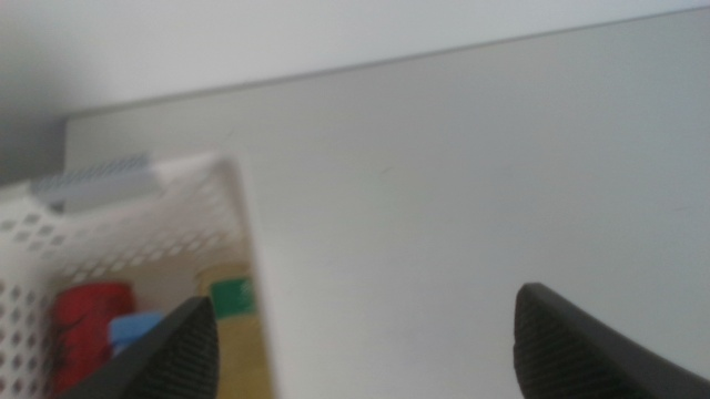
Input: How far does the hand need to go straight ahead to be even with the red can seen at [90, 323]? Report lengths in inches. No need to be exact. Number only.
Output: 9
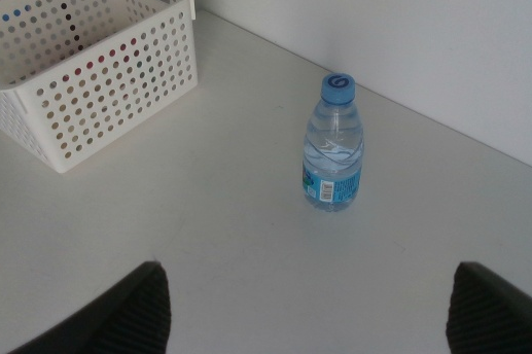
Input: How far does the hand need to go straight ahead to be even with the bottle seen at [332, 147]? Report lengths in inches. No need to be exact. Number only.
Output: 13
